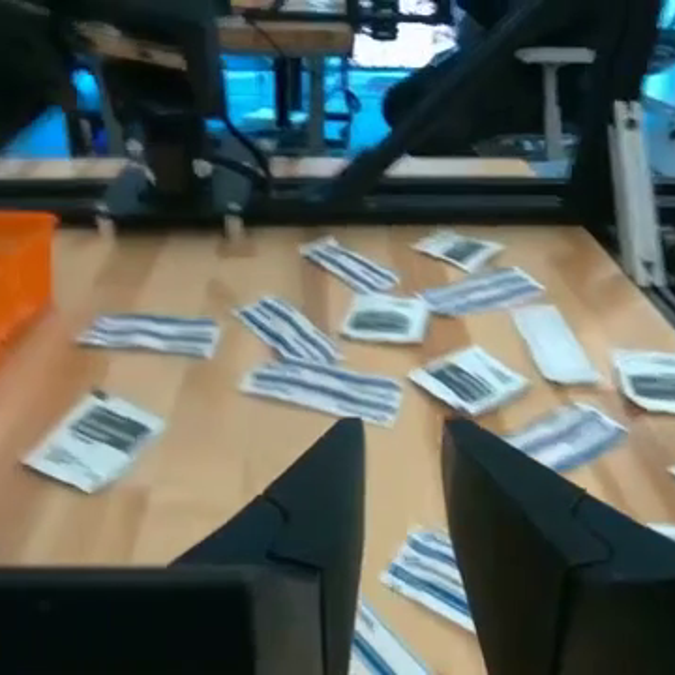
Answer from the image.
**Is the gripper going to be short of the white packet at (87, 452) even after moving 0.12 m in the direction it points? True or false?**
True

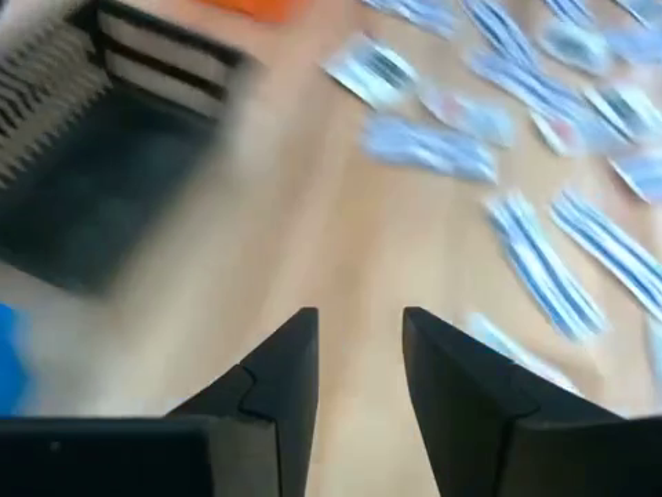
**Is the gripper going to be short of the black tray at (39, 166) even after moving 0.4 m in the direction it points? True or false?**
False

